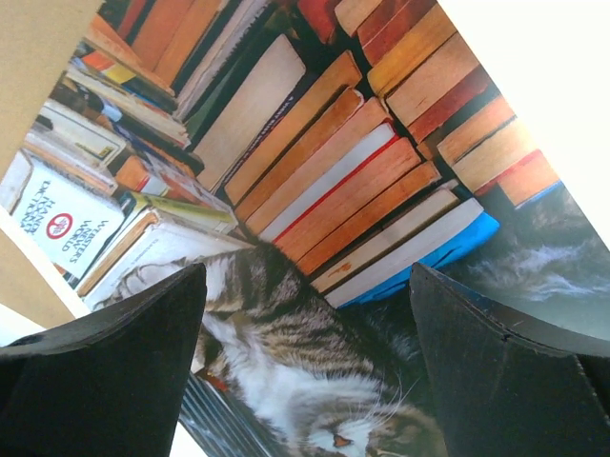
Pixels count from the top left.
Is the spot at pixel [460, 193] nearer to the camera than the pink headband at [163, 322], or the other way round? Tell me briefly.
There isn't a pink headband in this view.
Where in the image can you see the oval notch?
This image doesn't seem to have an oval notch in it.
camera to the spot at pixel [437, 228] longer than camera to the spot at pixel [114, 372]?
yep
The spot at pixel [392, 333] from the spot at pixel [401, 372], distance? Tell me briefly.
About 2.3 cm apart.
